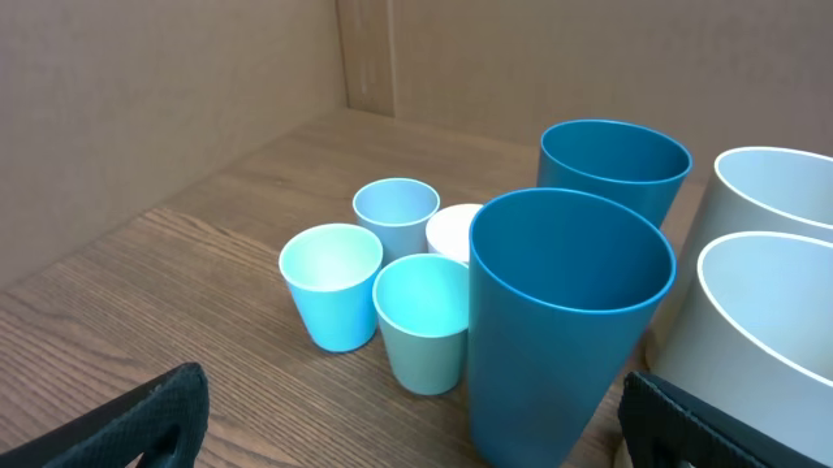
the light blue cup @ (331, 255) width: 57 mm.
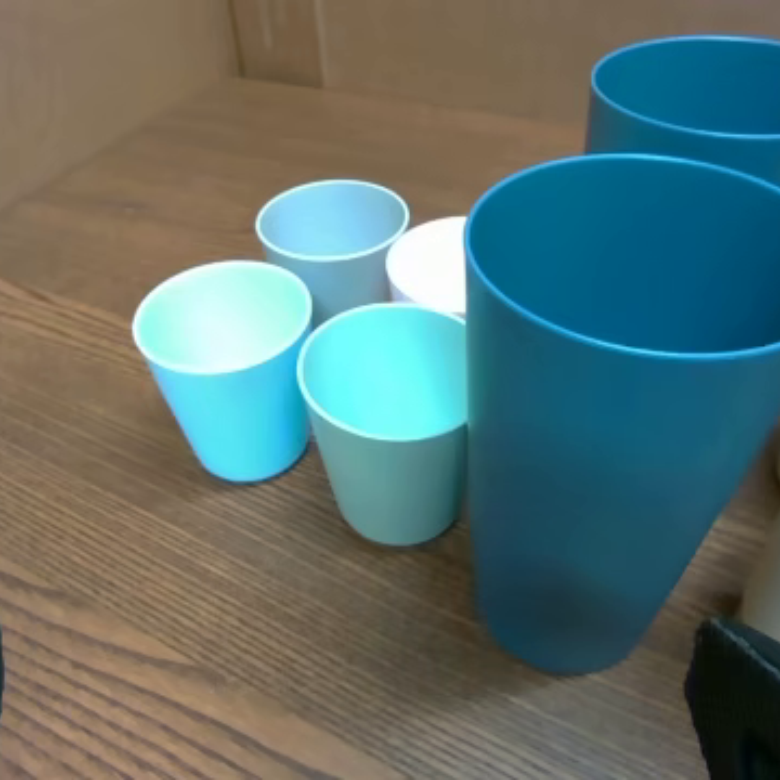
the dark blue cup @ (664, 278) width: 81 mm.
